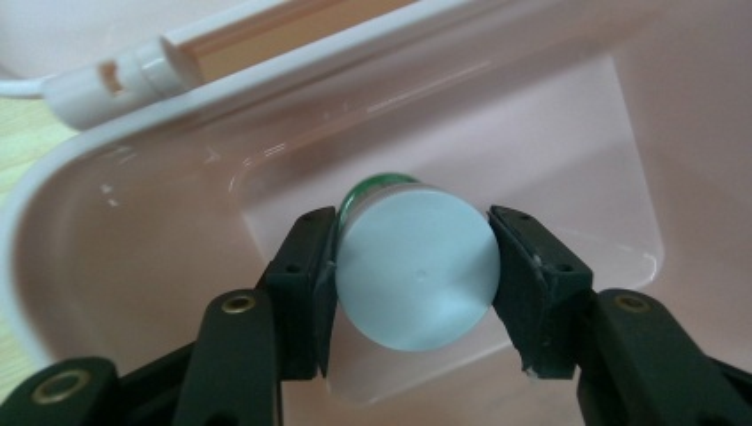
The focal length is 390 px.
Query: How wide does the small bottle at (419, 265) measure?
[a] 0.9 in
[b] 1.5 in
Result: [b] 1.5 in
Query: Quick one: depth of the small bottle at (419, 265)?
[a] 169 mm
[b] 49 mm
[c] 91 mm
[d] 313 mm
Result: [c] 91 mm
